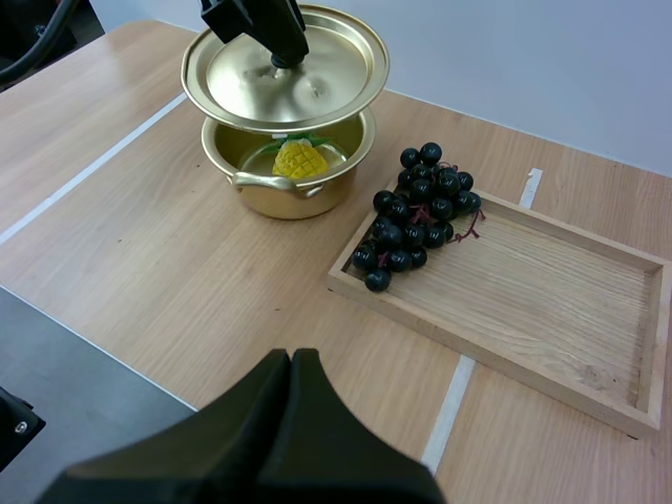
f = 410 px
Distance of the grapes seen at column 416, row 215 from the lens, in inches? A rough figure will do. 14 inches
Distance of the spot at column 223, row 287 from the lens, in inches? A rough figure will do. 14 inches
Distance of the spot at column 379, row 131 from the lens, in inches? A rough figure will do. 20 inches
